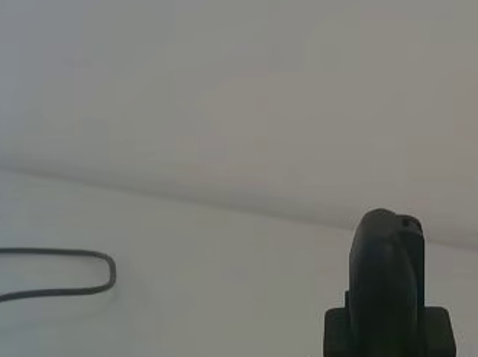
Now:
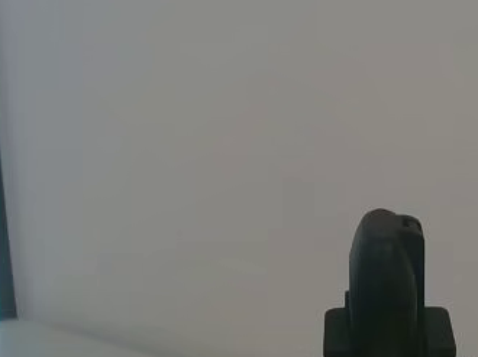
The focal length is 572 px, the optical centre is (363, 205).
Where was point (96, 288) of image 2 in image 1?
[32, 122]
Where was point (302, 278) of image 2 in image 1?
[254, 88]
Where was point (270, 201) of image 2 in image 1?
[211, 0]
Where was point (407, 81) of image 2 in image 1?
out of view
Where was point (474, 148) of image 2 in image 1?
out of view
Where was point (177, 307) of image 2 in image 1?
[123, 135]
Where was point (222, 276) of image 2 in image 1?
[167, 95]
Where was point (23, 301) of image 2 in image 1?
out of view
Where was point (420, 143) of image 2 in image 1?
out of view
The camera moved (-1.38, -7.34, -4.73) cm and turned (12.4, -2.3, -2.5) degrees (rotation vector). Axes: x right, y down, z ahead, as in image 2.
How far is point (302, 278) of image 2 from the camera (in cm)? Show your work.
Match in image 1: (254, 88)
Lens distortion: small
Without the rotation = (254, 88) rotated by (-12.4, 2.3, 2.5) degrees = (282, 210)
Parallax in y = 210 - 278 = -68 px
Pixels from centre = 210 - 205 = 5 px
Depth = (focal length × move down - pixels from centre × move ahead) / parallax = (572 × (-7.34) - 5 × (-4.73)) / (-68) = (-4198.48 - (-23.65)) / (-68) = -4174.83 / (-68) = 61.4 cm
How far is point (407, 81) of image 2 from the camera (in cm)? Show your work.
Match in image 1: out of view, so can't triangulate
Depth ≈ 51.9 cm
